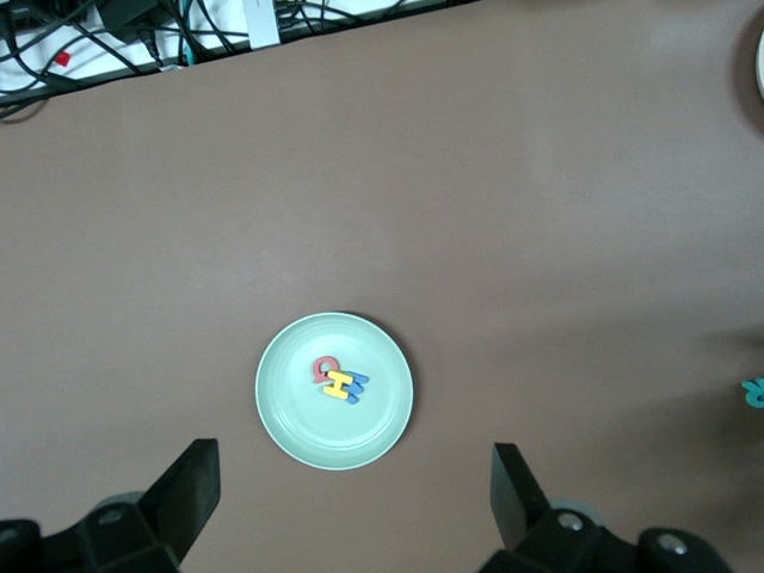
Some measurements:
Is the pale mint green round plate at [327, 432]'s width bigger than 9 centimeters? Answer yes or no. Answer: Yes.
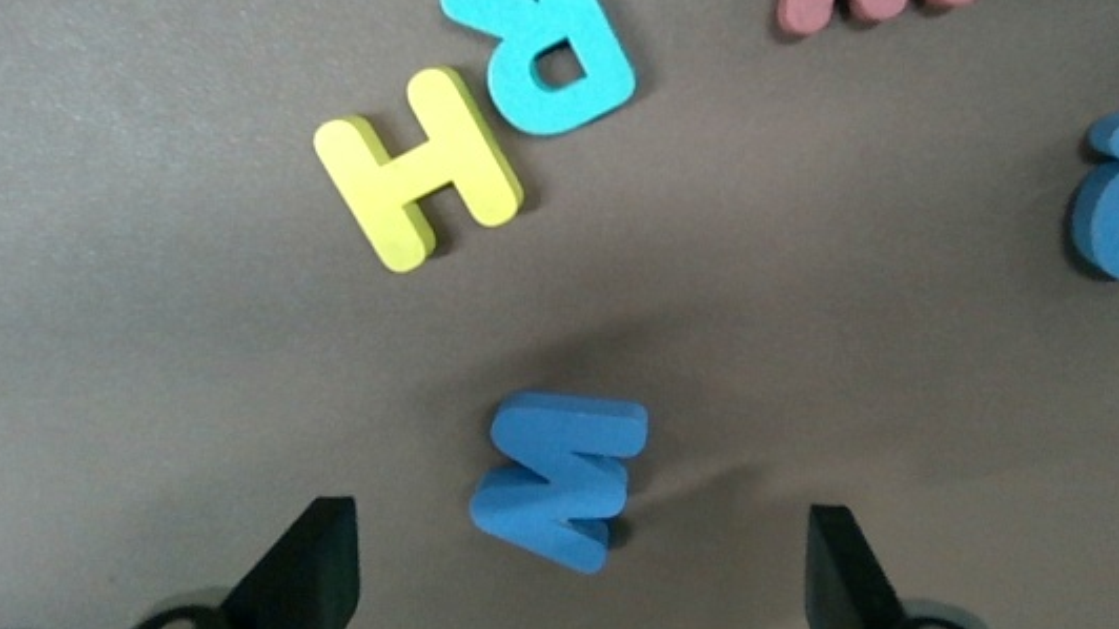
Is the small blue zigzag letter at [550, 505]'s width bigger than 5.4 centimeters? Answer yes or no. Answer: No.
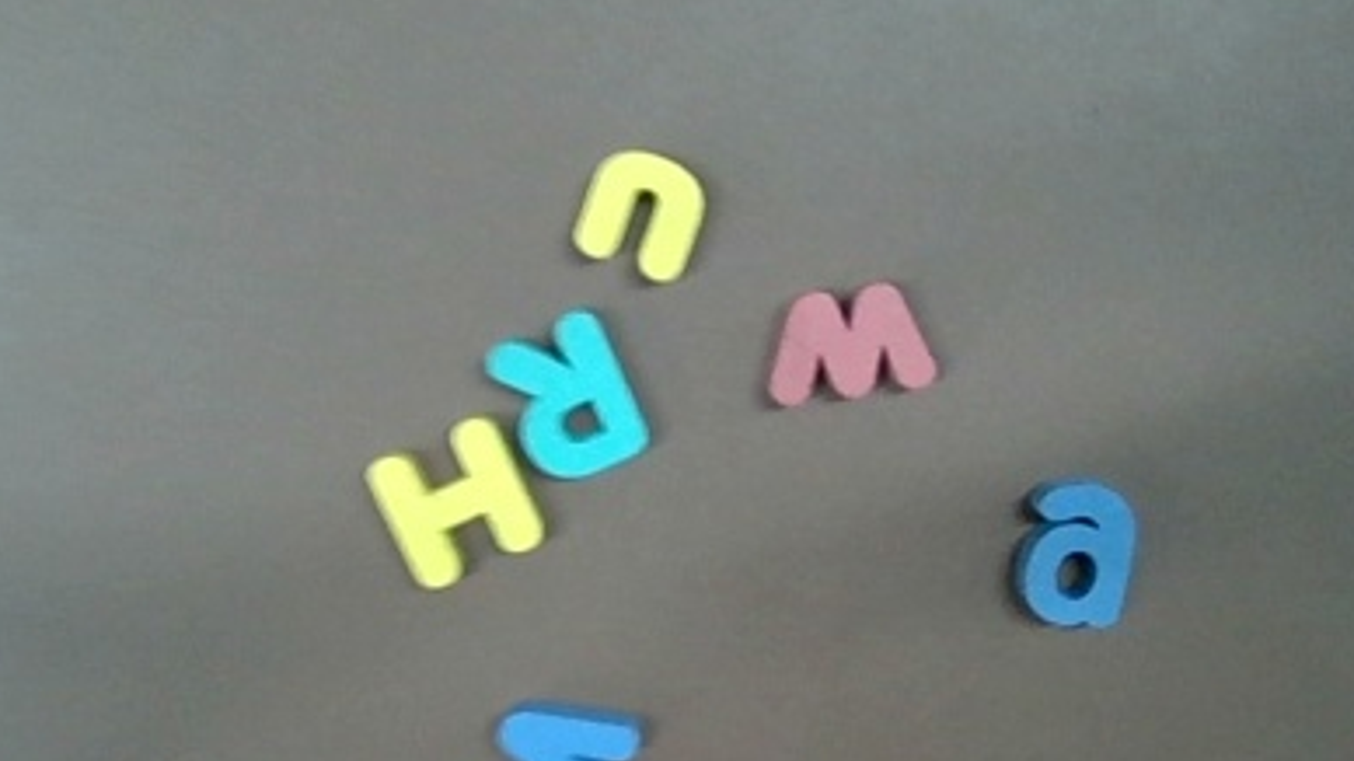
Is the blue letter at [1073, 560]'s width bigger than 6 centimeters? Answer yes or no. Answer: No.
